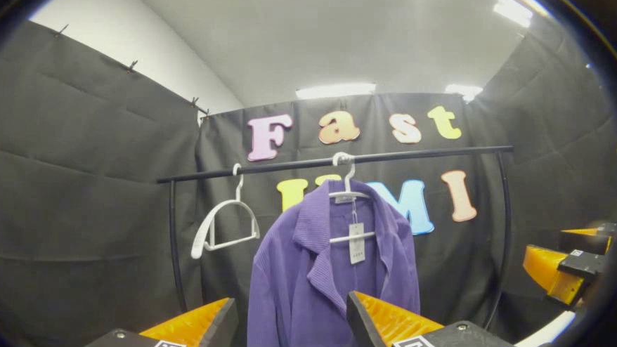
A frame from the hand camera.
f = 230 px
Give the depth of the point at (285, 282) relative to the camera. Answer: Roughly 343 millimeters from the viewpoint.
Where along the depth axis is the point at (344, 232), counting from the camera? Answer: Roughly 469 millimeters from the viewpoint.
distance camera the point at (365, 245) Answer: Roughly 486 millimeters.
